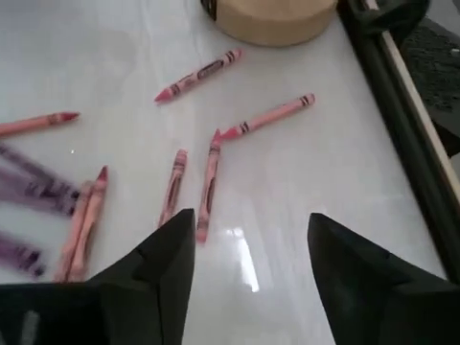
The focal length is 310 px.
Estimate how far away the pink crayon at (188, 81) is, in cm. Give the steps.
Actual span ≈ 9.4 cm
Edge pixels: (156, 101), (241, 50)
Span in the image = √((241 − 156)² + (101 − 50)²) = 99 px
Distance from the camera = focal length × actual span / span in the image = 310 × 9.4 / 99 = 29.4 cm
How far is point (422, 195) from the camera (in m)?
0.259
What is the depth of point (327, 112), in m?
0.281
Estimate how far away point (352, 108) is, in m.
0.284
